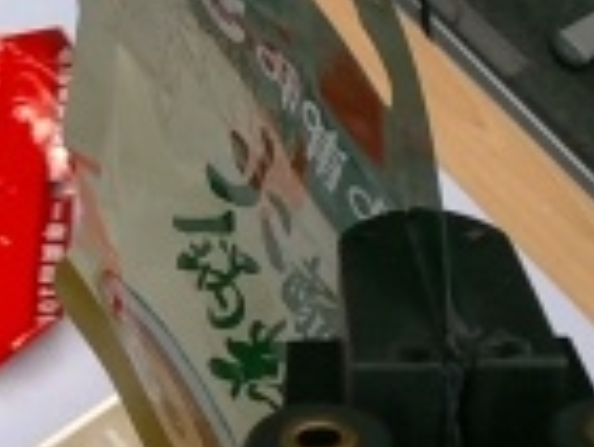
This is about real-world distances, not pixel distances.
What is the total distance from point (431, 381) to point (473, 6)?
1.526m

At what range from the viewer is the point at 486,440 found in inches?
3.10

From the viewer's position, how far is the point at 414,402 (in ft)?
0.257

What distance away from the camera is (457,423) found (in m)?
0.079

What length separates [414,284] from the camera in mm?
91

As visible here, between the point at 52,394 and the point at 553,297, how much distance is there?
23.2 cm

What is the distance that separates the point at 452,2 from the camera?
1.524m

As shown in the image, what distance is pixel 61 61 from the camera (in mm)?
404

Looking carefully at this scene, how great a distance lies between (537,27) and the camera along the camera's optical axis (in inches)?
60.82

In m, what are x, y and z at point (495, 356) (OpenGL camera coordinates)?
(0.017, -0.012, -0.080)

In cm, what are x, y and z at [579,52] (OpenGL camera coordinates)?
(46.8, 28.2, -149.3)

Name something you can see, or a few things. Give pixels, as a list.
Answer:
- pouch (263,115)

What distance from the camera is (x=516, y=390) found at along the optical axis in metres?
0.079
